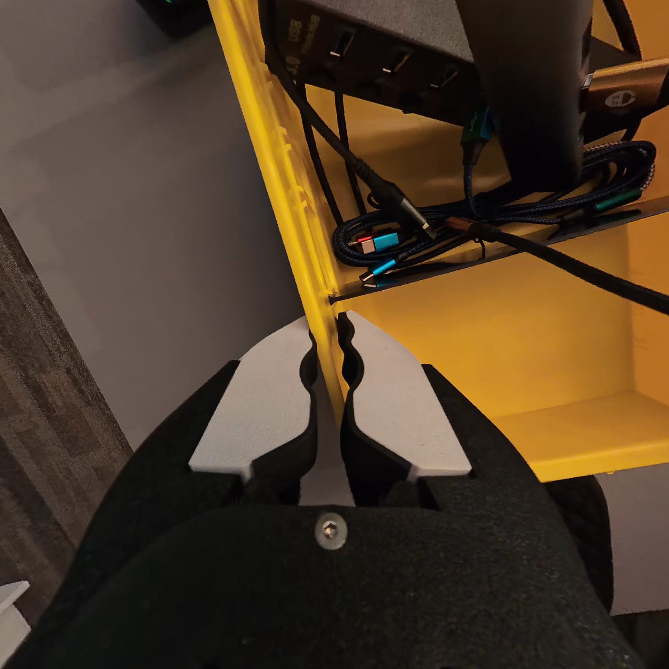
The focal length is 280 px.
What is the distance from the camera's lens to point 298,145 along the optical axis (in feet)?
0.486

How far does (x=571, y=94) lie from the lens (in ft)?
0.299

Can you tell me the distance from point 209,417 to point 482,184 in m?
0.202

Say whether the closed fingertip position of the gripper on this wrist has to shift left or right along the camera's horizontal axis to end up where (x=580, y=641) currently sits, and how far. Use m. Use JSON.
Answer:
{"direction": "right", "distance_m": 0.035}

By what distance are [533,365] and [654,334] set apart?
0.230 ft

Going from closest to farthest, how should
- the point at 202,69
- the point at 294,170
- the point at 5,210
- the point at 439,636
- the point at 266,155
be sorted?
the point at 439,636
the point at 266,155
the point at 294,170
the point at 202,69
the point at 5,210

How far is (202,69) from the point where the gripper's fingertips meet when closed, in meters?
0.184

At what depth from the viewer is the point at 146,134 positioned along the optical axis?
191 mm

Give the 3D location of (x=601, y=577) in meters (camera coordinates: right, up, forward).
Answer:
(0.218, -0.199, 0.230)

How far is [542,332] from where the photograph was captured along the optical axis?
0.651 ft

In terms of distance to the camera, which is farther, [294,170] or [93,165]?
[93,165]

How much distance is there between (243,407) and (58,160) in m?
0.254

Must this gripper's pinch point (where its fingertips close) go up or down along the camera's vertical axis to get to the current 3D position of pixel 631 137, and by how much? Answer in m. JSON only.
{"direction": "up", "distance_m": 0.100}

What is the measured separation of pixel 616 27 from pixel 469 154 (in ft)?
0.271

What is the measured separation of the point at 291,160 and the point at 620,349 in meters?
0.246

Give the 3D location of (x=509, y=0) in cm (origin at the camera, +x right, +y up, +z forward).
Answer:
(4.6, 8.7, 7.3)

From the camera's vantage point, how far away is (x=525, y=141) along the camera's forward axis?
111 millimetres

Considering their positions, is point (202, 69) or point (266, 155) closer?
point (266, 155)

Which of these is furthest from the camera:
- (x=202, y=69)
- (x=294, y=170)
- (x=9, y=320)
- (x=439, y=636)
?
(x=9, y=320)

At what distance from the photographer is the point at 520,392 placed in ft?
0.688

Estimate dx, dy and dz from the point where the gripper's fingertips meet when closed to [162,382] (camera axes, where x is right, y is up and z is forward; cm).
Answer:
(-14.4, -4.9, 9.3)

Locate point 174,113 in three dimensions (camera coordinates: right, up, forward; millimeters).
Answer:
(-106, 147, 187)

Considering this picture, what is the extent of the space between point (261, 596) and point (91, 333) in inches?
10.62

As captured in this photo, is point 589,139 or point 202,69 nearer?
point 589,139

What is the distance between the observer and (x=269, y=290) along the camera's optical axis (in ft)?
0.694

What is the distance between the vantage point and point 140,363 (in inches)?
9.22

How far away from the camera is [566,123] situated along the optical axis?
101mm
